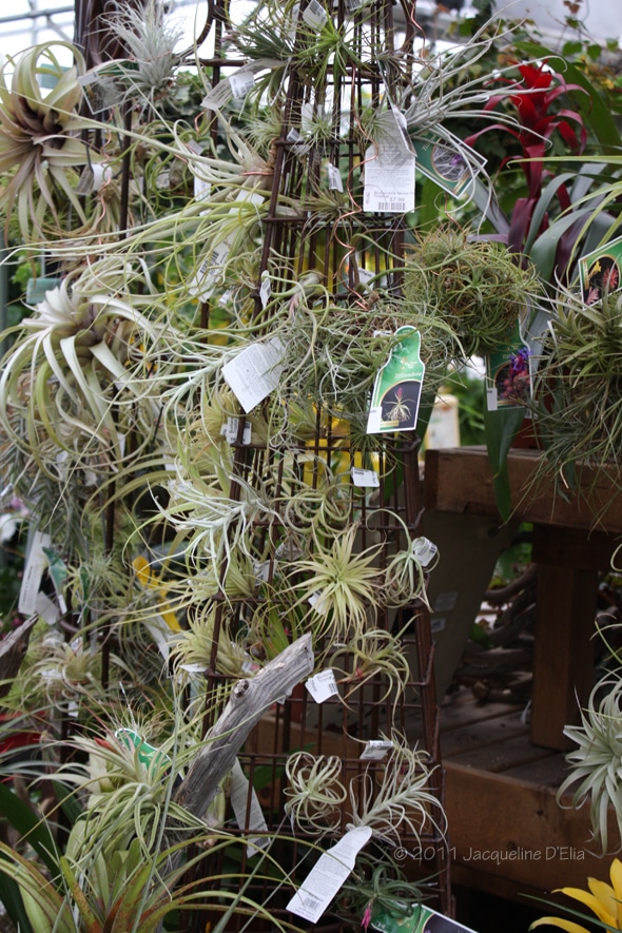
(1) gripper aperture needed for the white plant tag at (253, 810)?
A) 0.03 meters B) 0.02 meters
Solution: A
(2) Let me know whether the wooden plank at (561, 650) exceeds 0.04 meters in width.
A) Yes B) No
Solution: A
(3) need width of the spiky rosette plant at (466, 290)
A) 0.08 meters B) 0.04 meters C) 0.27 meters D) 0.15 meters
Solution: D
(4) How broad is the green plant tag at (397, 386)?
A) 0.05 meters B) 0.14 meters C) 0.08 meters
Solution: A
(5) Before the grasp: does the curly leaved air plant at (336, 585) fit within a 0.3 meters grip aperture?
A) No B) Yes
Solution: B
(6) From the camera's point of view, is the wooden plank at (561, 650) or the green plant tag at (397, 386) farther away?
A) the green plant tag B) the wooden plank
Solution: B
